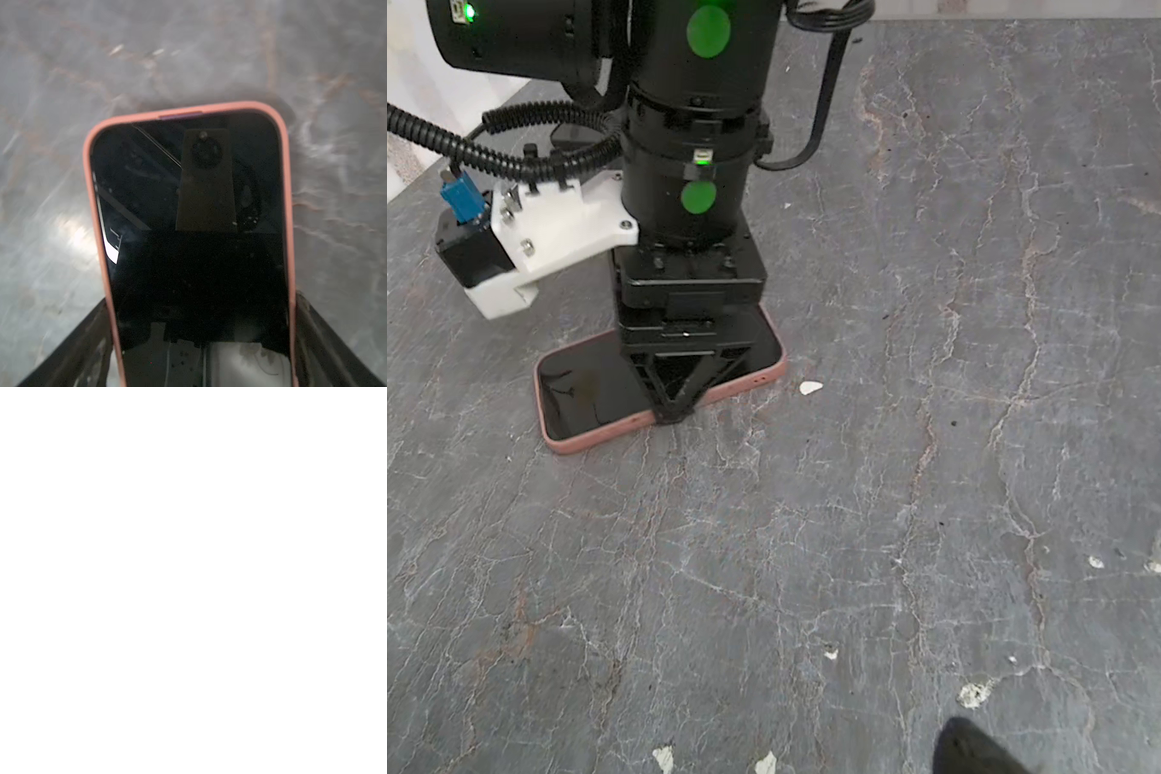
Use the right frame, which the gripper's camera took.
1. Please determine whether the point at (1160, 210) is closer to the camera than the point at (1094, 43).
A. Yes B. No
A. Yes
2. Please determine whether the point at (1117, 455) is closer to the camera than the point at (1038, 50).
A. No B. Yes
B. Yes
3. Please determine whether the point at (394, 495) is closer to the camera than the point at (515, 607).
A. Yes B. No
B. No
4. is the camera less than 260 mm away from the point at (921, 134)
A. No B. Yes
A. No
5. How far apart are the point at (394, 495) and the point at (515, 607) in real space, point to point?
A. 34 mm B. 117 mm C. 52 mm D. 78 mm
B. 117 mm
